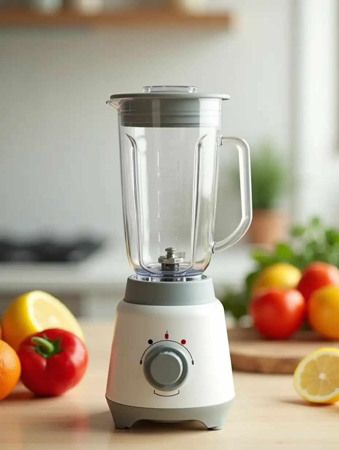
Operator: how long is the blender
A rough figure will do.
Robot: 0.4 m
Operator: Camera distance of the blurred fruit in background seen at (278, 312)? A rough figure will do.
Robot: 1.5 m
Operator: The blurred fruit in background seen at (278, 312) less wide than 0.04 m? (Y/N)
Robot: N
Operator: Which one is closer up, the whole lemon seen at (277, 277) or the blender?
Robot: The blender
